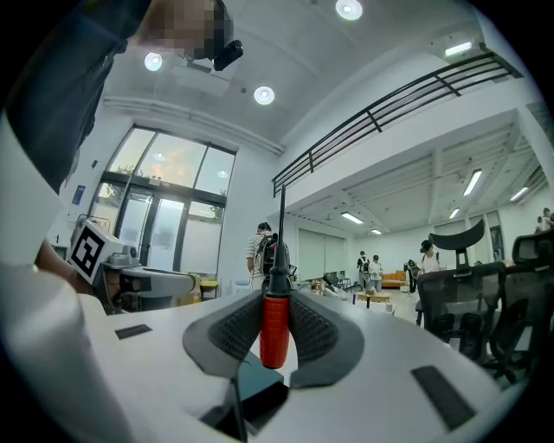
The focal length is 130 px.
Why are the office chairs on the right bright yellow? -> They aren't yellow; the office chairs on the right are black.
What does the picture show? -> A fisheye view from a gripper holding a red and black tool upright over a white table, in a bright, high-ceilinged room with several people and office chairs.
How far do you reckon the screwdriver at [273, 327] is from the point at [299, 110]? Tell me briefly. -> Between the screwdriver at [273, 327] and the point at [299, 110], the distance is 15.0 feet.
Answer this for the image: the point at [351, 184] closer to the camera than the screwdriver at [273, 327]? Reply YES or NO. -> NO.
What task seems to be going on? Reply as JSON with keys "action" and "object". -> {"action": "gripping and holding upright", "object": "screwdriver"}
